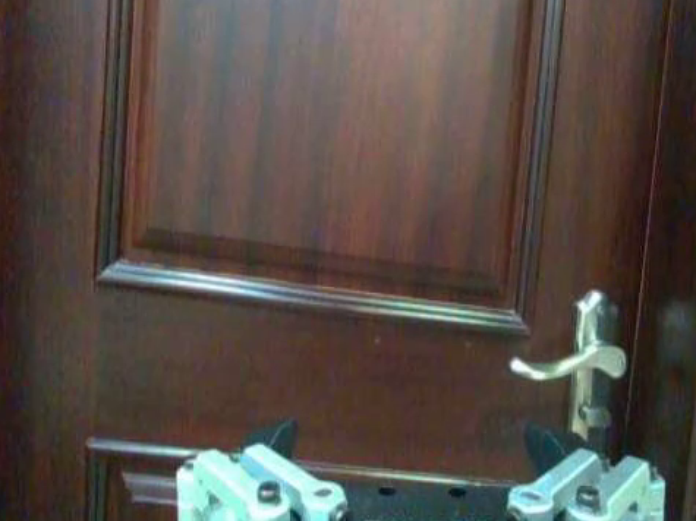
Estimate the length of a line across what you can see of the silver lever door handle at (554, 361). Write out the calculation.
Real span ≈ 12.3 cm
Edge pixels: (510, 362), (626, 360)
Span in the image = √((626 - 510)² + (362 - 360)²) = 116 px
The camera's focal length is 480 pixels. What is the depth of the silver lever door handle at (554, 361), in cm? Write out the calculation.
Distance = focal length · real span / span in the image = 480 · 12.3 / 116 = 50.9 cm
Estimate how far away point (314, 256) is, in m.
0.533
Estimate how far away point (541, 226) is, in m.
0.540
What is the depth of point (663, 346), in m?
0.501
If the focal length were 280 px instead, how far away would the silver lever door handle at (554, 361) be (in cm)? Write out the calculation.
Distance = focal length · real span / span in the image = 280 · 12.3 / 116 = 29.7 cm
